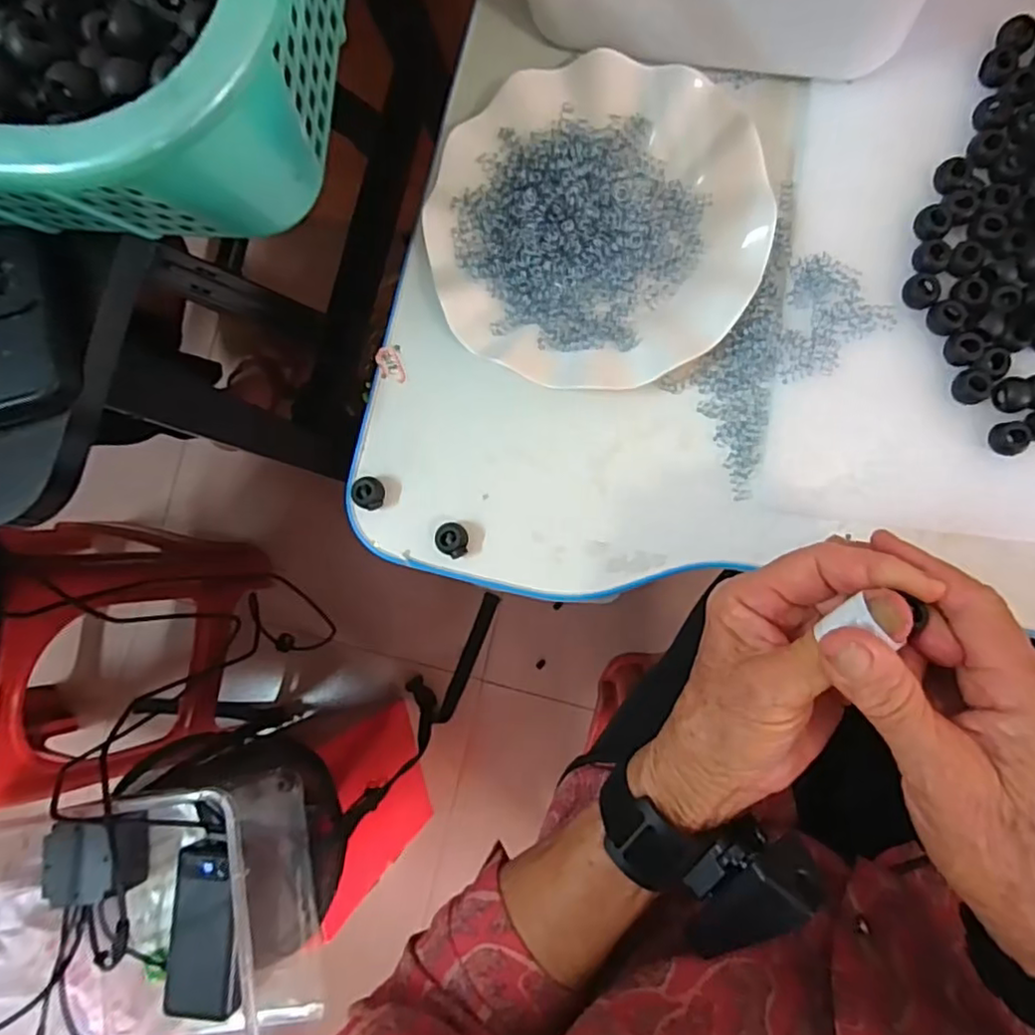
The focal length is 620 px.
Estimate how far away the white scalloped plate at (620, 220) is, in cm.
34.0
